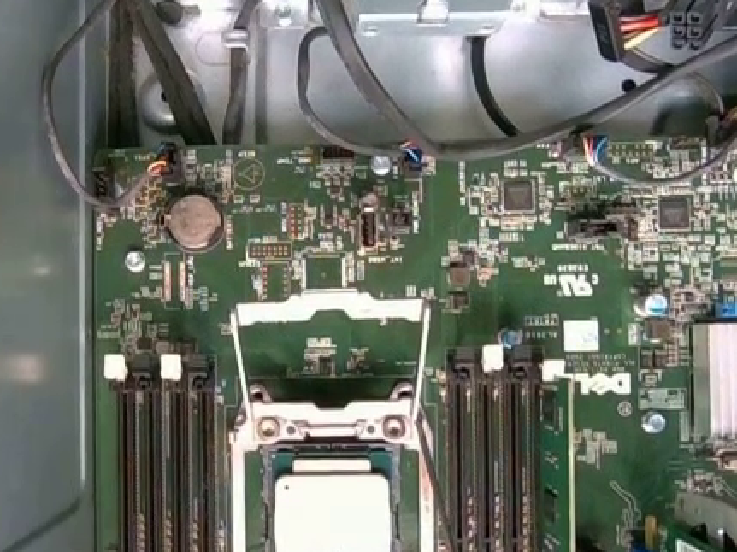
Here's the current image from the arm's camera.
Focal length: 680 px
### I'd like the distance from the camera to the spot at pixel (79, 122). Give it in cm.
24.7 cm

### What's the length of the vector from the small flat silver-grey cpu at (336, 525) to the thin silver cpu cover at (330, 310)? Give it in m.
0.079 m

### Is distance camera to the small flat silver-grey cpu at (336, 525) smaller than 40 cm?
yes

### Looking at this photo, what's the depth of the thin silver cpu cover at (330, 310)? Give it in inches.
10.0 in

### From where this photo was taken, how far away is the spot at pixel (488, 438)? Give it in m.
0.251 m

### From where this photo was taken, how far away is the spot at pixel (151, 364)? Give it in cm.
24.6 cm

